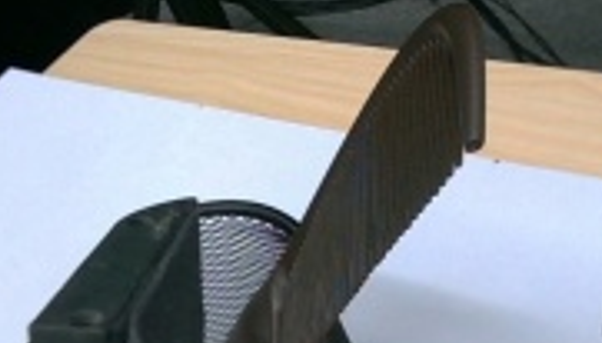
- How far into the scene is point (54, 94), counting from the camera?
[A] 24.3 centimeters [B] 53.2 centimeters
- B
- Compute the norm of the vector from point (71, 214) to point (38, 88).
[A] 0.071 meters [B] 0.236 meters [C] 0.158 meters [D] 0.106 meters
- C
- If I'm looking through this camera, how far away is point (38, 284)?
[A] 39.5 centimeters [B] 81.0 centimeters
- A
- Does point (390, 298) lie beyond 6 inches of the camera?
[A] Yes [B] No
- A
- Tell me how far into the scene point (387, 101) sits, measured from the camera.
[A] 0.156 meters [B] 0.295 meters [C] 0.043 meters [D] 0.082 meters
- A
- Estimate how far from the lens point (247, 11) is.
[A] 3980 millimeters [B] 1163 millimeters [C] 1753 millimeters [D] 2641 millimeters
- C
